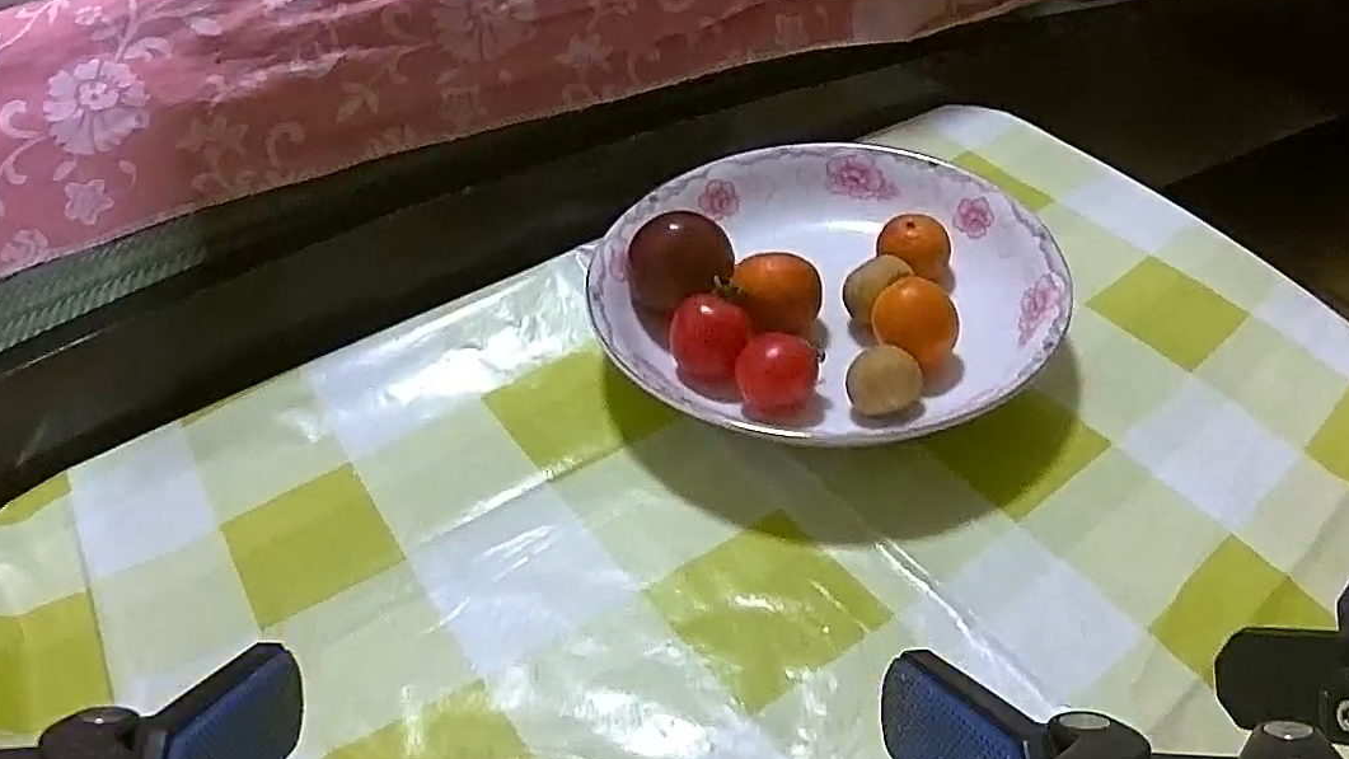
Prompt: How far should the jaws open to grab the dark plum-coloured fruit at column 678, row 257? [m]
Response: Around 0.041 metres across.

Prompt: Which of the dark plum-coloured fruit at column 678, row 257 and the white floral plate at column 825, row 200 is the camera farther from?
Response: the white floral plate

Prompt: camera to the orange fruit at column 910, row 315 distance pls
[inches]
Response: 12.6 inches, roughly.

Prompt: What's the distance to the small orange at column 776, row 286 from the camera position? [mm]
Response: Maybe 344 millimetres.

